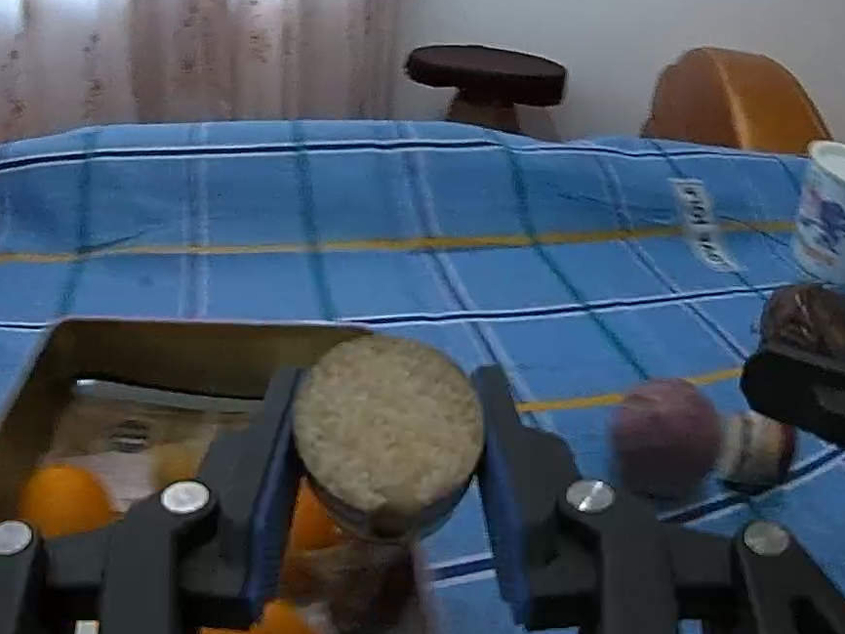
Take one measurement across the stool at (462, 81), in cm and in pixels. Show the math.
True size ~ 56.3 cm
Endpoints: (406, 71), (560, 100)
Size in the image = sqrt((560 - 406)**2 + (100 - 71)**2) = 157 px
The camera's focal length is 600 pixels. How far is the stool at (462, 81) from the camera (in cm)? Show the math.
Distance from the camera = focal length * true size / size in the image = 600 * 56.3 / 157 = 215.2 cm
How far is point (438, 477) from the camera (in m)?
0.091
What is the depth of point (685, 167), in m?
0.460
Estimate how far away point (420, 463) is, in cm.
9.3
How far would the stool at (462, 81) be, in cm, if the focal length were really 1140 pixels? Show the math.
Distance from the camera = focal length * true size / size in the image = 1140 * 56.3 / 157 = 408.8 cm
